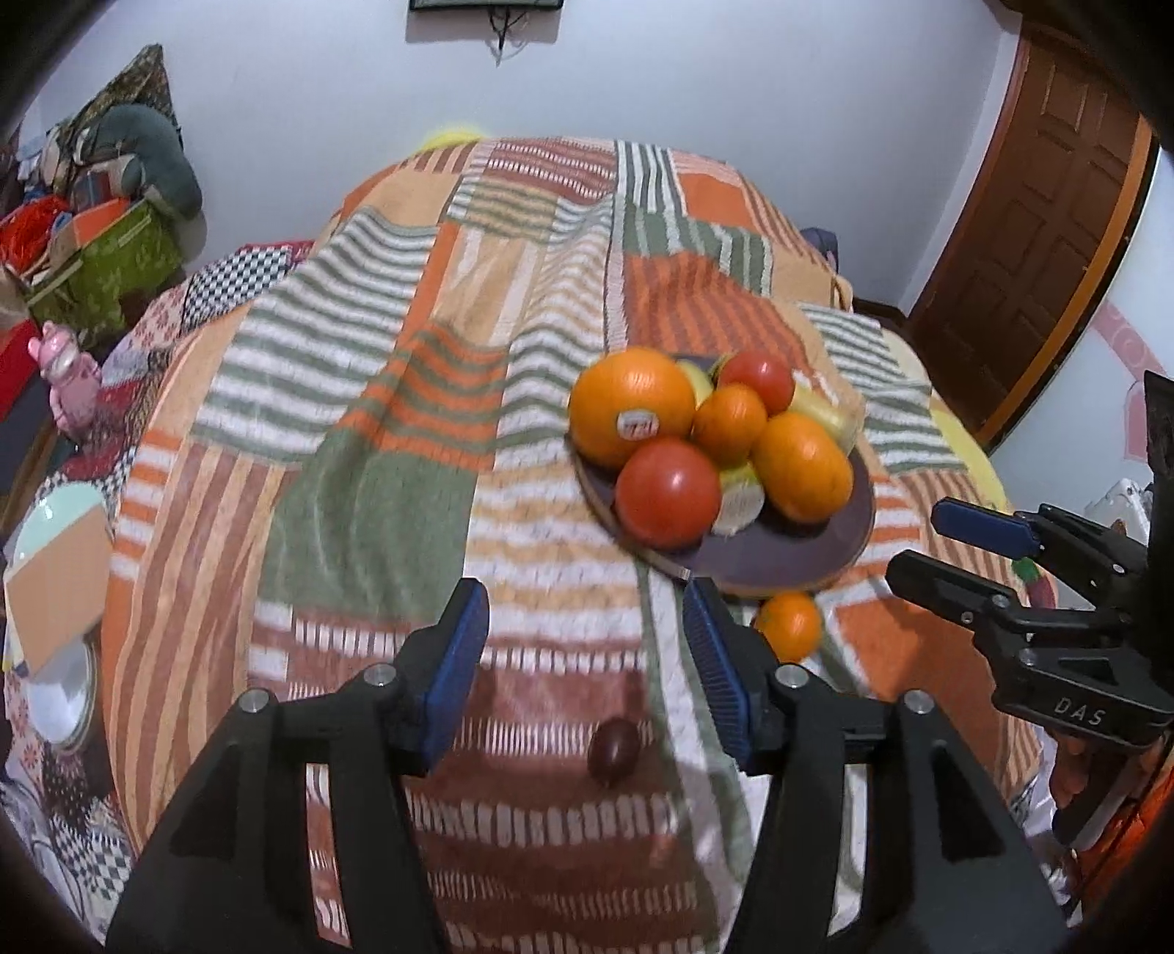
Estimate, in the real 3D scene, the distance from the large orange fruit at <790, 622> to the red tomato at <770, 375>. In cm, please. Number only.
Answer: 13.4
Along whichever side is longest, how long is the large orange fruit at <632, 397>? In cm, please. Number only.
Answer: 6.5
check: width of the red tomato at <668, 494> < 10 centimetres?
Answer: Yes
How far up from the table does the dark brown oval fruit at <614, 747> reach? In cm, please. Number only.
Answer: 1.8
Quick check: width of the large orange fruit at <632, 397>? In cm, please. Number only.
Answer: 4.5
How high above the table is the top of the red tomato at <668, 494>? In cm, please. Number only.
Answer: 4.6
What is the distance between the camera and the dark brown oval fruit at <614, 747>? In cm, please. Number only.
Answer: 14.5
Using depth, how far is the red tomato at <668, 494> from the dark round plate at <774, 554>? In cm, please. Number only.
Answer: 8.4
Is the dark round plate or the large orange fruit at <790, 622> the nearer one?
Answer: large orange fruit
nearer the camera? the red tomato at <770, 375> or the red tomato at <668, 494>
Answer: red tomato at <668, 494>
